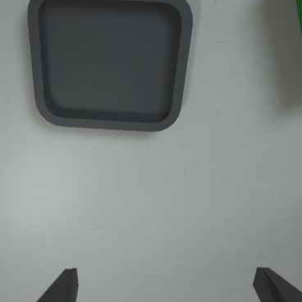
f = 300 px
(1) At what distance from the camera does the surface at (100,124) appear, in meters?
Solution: 0.258
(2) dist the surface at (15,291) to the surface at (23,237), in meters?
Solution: 0.090
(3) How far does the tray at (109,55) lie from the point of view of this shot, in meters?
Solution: 0.245
